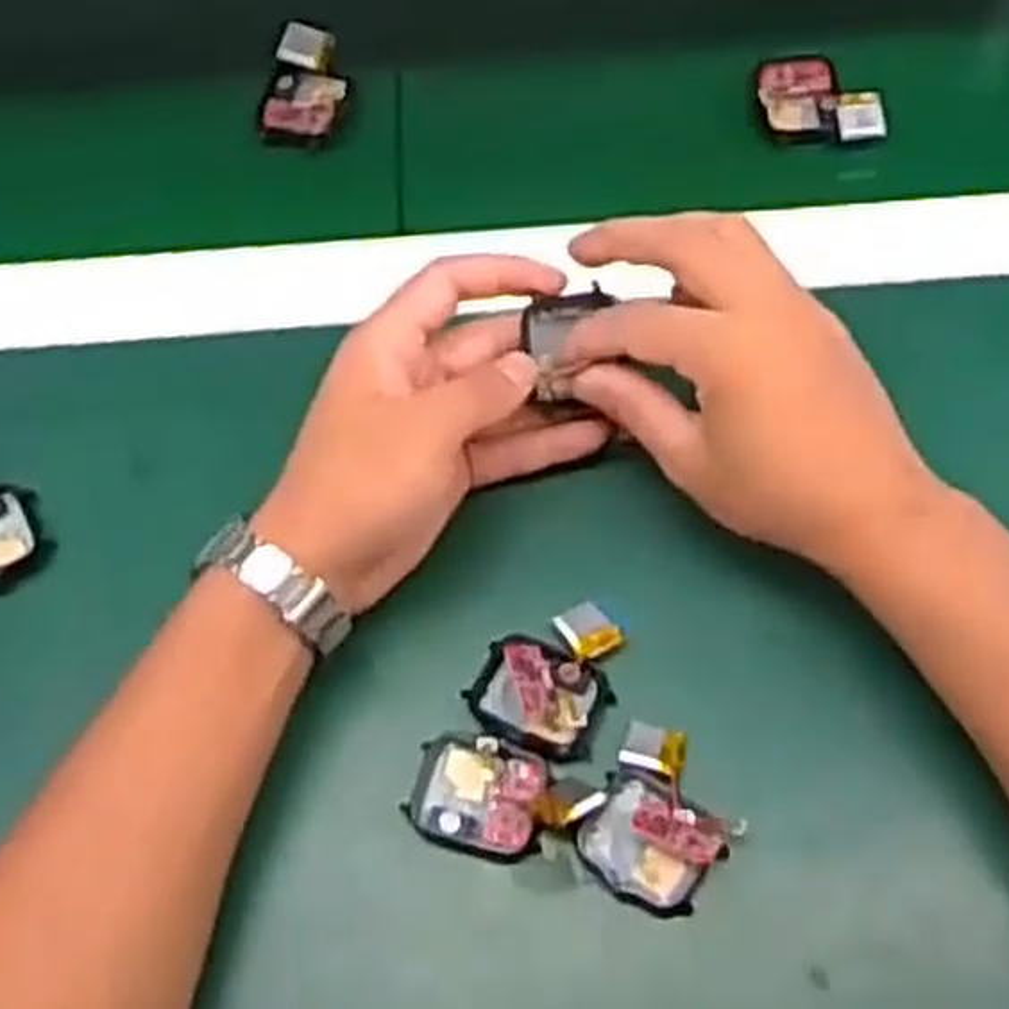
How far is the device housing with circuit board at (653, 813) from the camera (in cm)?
47.7
